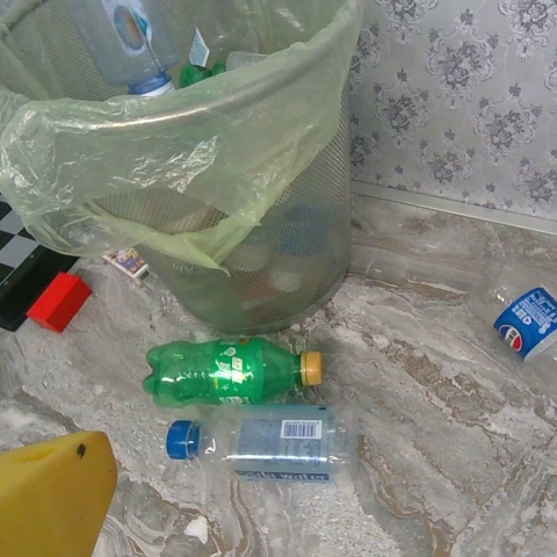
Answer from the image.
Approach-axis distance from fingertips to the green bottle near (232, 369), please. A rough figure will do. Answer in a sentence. The fingertips would come level with the green bottle near (232, 369) after a forward move of 25 cm.
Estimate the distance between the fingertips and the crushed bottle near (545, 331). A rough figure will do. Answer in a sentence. The gap between the jaw tips and the crushed bottle near (545, 331) is about 35 cm.
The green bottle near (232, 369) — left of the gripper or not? yes
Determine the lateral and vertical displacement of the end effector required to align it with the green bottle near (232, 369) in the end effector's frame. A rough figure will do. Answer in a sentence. To center the green bottle near (232, 369) on the tool axis, the gripper moves 9 cm left and 17 cm down.
